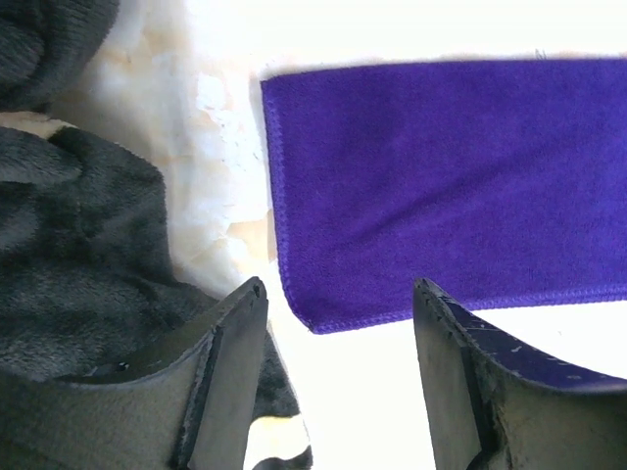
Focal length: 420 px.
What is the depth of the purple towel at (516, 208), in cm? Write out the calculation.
Actual size: about 14.4 cm
Opposite edges: (503, 61), (526, 305)
Size in pixels = sqrt((526 - 503)^2 + (305 - 61)^2) = 245 px
Depth = focal length * actual size / size in pixels = 420 * 14.4 / 245 = 24.7 cm
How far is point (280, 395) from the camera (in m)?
0.26
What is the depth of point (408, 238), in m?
0.24
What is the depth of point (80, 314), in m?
0.17
